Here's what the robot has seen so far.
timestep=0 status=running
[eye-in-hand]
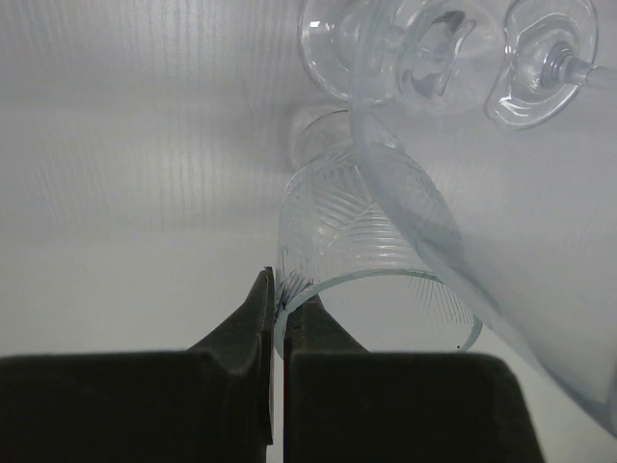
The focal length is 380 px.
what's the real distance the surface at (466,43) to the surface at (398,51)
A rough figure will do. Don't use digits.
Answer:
four centimetres
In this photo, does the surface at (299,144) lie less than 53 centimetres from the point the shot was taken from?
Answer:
yes
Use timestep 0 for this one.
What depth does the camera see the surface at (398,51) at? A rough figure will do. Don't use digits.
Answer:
twenty centimetres
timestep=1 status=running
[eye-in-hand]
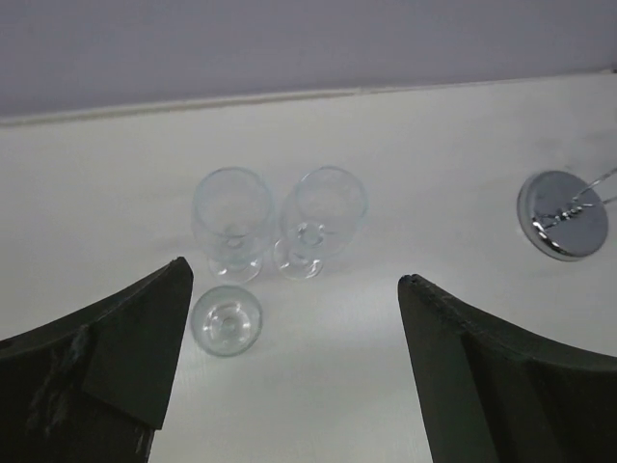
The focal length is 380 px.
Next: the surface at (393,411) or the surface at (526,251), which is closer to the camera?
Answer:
the surface at (393,411)
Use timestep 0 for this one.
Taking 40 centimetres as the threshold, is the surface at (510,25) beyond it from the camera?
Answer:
no
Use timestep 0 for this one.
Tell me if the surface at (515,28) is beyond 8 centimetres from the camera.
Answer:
yes
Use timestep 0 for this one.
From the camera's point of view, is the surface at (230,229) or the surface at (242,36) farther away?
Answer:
the surface at (230,229)
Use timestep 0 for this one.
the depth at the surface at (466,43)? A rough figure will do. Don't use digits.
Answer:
twenty centimetres
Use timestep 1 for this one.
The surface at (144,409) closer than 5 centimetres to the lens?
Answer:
no
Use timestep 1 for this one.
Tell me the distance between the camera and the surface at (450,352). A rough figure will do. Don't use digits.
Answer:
ten centimetres
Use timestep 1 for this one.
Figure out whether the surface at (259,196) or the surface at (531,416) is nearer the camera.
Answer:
the surface at (531,416)
